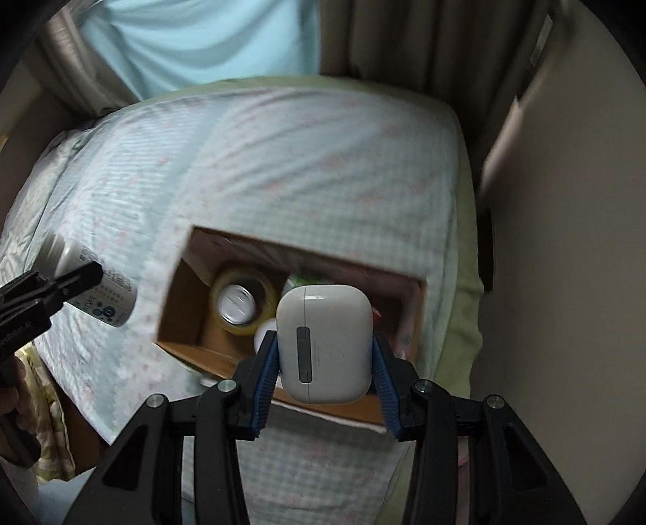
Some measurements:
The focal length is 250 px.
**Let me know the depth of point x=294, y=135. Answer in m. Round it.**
0.45 m

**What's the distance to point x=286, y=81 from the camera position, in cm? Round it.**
51 cm

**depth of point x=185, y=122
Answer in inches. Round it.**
20 in

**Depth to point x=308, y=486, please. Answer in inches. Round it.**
11 in

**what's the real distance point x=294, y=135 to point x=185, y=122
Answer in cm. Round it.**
35 cm

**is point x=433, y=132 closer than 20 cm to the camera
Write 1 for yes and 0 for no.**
0

